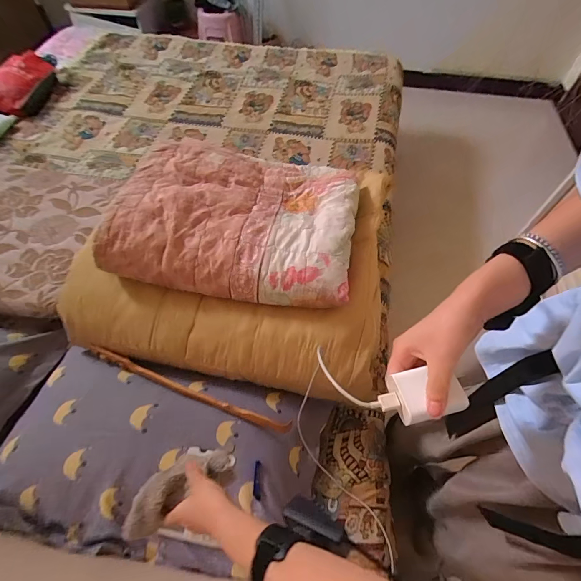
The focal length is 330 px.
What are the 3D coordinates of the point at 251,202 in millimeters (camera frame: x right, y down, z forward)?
(-88, -200, 759)

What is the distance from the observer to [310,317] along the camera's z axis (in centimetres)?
68.3

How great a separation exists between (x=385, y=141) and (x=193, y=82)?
1001mm

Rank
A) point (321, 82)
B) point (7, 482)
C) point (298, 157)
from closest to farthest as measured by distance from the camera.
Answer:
point (7, 482)
point (298, 157)
point (321, 82)

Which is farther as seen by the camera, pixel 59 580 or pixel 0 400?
pixel 0 400

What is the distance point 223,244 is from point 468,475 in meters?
0.615

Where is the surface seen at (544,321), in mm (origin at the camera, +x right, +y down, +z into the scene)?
(316, 38, 418)

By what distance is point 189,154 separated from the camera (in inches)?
31.76

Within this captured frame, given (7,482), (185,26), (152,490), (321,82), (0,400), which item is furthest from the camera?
(185,26)

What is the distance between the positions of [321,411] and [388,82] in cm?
157.1

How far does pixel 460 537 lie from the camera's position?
0.634 metres

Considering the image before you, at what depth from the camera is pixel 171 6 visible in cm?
218.2

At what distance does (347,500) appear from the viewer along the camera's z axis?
0.679 metres

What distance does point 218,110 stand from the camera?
4.963 ft

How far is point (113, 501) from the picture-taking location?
22.84 inches

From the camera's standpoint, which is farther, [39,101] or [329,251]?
[39,101]

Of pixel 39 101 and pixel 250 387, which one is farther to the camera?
pixel 39 101

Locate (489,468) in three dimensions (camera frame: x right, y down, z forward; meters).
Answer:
(0.311, 0.279, 0.523)

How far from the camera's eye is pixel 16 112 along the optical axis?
1401 millimetres

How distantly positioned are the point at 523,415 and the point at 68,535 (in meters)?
0.755

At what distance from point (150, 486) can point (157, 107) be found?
155.8 cm

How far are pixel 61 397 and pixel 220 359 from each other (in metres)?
0.331

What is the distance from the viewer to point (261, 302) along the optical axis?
2.206ft
